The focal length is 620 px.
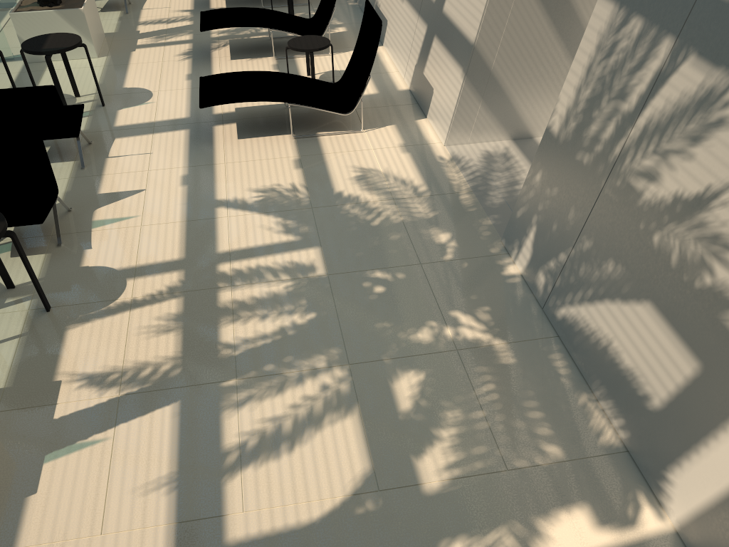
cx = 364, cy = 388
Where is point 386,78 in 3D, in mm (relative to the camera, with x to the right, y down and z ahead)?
(305, -4224, 8451)

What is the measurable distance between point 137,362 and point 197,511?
57.5 inches

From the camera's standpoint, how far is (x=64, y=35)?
749 centimetres

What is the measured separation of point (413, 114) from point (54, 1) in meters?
5.66

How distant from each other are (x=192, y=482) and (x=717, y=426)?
3.02 meters

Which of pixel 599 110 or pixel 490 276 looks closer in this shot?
pixel 599 110

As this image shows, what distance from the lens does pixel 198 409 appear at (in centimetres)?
428

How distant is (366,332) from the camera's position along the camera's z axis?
4812 mm

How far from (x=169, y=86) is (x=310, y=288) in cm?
500

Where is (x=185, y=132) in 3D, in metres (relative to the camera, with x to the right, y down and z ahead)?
(-2.12, -3.03, 7.35)

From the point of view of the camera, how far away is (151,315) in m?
4.99

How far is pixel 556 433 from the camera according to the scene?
4.08 meters

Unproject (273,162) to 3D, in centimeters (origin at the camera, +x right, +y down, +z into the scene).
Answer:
(-99, -249, 680)

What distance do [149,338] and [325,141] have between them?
361cm

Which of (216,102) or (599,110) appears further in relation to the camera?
(216,102)

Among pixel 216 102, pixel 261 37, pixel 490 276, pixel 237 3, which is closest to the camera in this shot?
pixel 490 276

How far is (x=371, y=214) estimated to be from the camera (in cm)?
602

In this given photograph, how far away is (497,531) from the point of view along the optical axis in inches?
141

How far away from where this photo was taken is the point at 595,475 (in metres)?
3.84

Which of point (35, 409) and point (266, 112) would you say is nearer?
point (35, 409)

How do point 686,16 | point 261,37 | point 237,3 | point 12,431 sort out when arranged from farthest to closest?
1. point 237,3
2. point 261,37
3. point 12,431
4. point 686,16

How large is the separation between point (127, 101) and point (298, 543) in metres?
6.97

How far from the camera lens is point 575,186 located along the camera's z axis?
15.0 ft
